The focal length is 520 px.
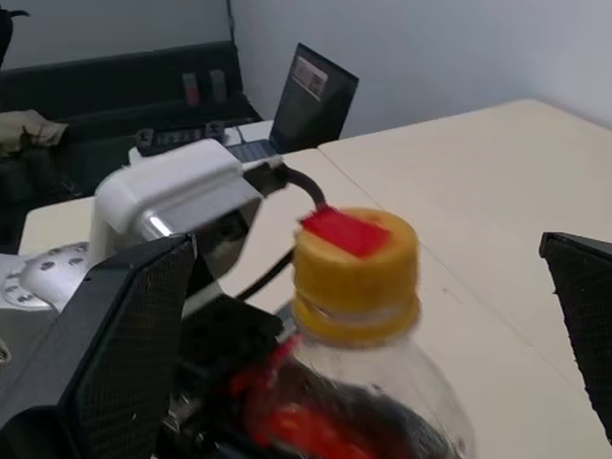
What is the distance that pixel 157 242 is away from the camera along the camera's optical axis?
0.312ft

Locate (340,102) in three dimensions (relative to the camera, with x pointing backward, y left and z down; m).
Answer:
(-0.860, -0.059, -0.214)

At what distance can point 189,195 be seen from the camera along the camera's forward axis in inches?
5.85

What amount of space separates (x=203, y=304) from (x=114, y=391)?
132 mm

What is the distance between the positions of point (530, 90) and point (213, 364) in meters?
0.812

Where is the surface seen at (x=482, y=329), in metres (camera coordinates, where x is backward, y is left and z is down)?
(-0.399, -0.135, 0.076)

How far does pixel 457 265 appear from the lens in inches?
18.47

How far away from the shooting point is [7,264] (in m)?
0.246

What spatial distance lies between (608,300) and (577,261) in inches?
0.40

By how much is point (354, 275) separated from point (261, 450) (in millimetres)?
68

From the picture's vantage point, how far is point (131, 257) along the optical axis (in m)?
0.084

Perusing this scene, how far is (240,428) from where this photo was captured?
156 mm

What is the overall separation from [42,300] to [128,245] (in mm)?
109

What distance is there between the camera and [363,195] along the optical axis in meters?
0.594

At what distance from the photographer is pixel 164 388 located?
0.086 m

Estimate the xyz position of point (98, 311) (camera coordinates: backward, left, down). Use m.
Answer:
(-0.069, 0.027, 0.011)

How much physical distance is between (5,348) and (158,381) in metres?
0.184

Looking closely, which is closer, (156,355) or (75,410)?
(75,410)

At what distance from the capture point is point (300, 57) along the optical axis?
974 millimetres
